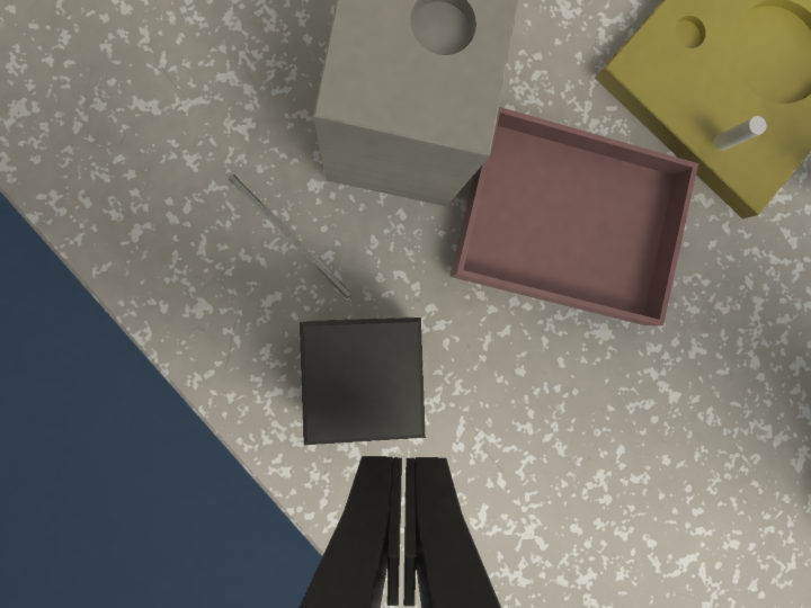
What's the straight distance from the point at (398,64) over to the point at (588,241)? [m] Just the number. 0.117
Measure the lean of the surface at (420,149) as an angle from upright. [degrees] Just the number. 0
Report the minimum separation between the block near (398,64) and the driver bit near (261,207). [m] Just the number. 0.025
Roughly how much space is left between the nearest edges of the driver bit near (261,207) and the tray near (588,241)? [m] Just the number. 0.041
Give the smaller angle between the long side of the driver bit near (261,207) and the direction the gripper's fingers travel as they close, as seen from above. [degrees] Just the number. 44
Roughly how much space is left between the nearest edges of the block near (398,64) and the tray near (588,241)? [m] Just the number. 0.008
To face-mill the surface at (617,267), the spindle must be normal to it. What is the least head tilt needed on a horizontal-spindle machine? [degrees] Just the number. 90
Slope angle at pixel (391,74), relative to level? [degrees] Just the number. 0
